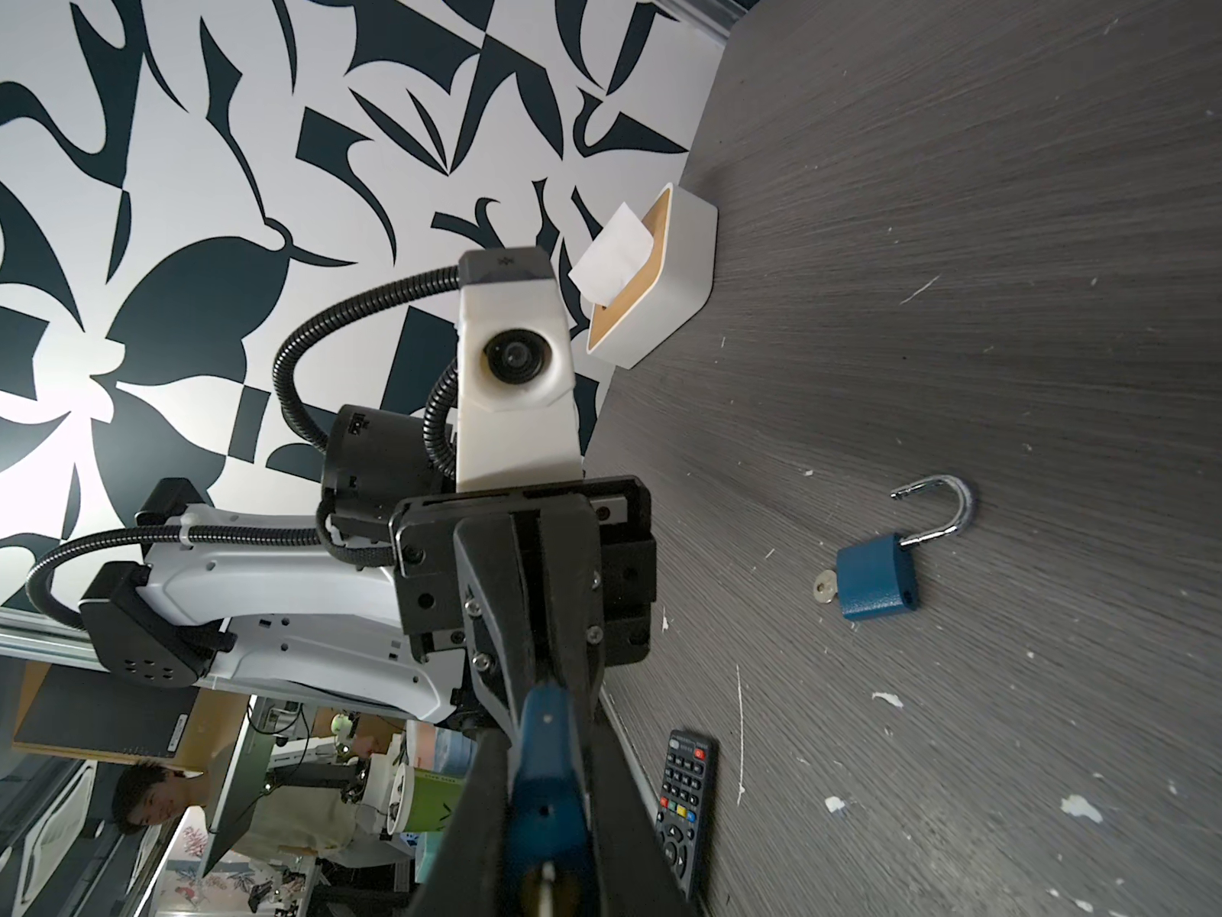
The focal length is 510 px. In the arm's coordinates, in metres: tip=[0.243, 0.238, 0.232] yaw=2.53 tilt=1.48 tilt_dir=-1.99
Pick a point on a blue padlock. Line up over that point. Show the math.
Blue padlock: pixel (874, 575)
Spot straight below the gripper: (1212, 893)
Offset right in the image ≈ -0.028 m
Offset up in the image ≈ 0.127 m
Image right, in the arm's axes = (cos(yaw), sin(yaw)) = (cos(2.53), sin(2.53)) = (-0.819, 0.574)
Image up, in the arm's axes = (-sin(yaw), cos(yaw)) = (-0.574, -0.819)
Move = offset right × image right + offset up × image up = -0.028 × (-0.819, 0.574) + 0.127 × (-0.574, -0.819) = (-0.050, -0.120) m
New position = tip + move = (0.243, 0.238) + (-0.050, -0.120) = (0.193, 0.118) m
Distance to move = √((-0.050)² + (-0.120)²) = 0.130 m
Lined up to begin with (within 0.02 m)? 0.130 ≥ 0.02, so no
